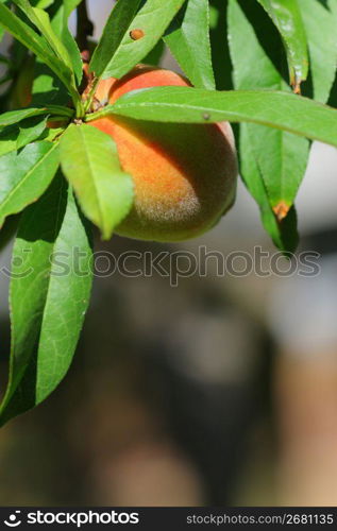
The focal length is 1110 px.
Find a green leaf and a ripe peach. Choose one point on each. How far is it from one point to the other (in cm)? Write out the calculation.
Green leaf: pixel (262, 199), depth ≈ 42.0 cm
Ripe peach: pixel (170, 165), depth ≈ 38.0 cm
Gap across the image ≈ 3.6 cm
Depth gap = 42.0 - 38.0 = 4.0 cm
Distance = sqrt(gap across the image^2 + depth gap^2) = sqrt(3.6^2 + 4.0^2) = 5.4 cm
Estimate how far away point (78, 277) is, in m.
0.38
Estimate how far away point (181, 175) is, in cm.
38.4
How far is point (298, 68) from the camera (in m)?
0.39
